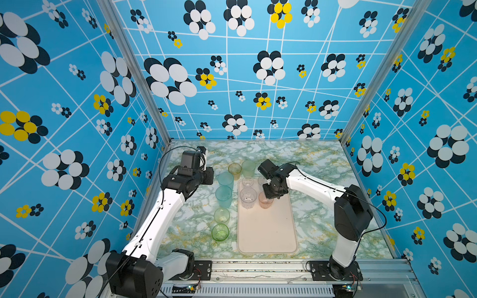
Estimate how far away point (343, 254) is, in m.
0.602
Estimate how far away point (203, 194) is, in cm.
97.9
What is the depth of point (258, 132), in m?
1.238
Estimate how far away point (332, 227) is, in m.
0.866
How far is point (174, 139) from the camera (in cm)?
126.9
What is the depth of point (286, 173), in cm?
63.0
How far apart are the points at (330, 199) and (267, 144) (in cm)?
74.2
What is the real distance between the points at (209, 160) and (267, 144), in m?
0.393
